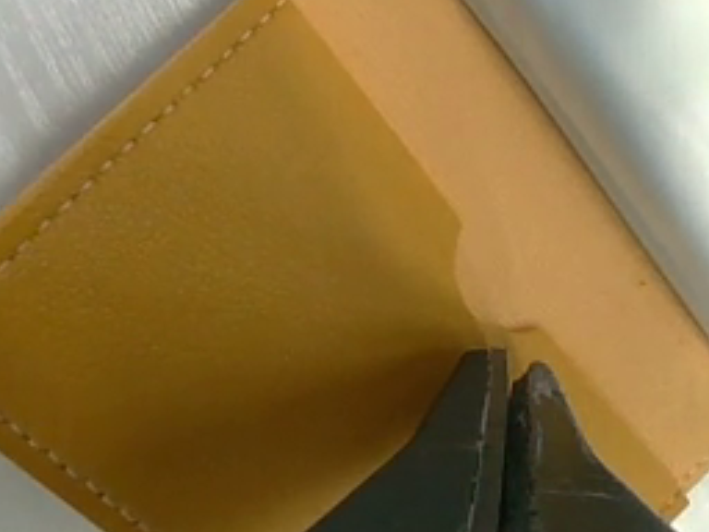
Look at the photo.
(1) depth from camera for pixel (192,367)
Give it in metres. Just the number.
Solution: 0.134
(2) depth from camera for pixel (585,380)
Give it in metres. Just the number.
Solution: 0.157
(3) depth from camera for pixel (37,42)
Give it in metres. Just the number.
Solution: 0.124
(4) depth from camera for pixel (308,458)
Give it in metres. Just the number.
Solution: 0.142
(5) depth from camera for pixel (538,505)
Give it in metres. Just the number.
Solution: 0.091
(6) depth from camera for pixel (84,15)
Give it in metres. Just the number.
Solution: 0.125
